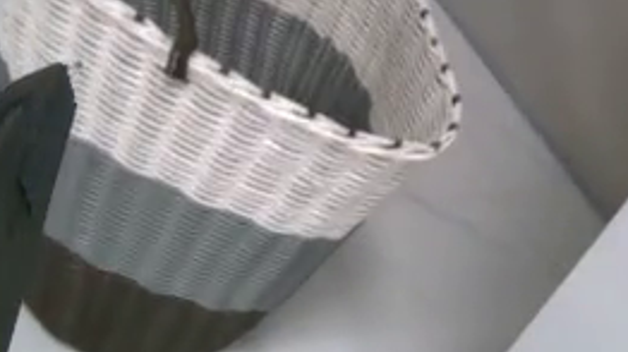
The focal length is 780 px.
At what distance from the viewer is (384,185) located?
0.667 metres

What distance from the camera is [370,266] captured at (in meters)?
1.098

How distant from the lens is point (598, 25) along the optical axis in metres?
1.328

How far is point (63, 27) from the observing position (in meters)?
0.608

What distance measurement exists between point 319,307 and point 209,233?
1.178ft

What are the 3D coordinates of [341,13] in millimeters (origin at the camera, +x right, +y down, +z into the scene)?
(32, -183, 860)

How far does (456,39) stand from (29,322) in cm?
102.8

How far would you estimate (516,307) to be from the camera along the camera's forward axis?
112.4 cm

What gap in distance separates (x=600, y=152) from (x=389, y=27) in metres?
0.668

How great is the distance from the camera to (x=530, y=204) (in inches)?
50.45

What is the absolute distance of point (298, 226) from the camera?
0.707 metres

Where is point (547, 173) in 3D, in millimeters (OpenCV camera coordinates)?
(405, -7, 1352)

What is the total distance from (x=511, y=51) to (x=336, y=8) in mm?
746

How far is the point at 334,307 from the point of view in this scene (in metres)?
1.034

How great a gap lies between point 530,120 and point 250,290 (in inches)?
33.60

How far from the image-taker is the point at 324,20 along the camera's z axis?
879 millimetres

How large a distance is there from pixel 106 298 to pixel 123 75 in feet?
0.936

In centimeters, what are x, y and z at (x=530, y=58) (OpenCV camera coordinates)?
(41.2, -22.4, 146.4)
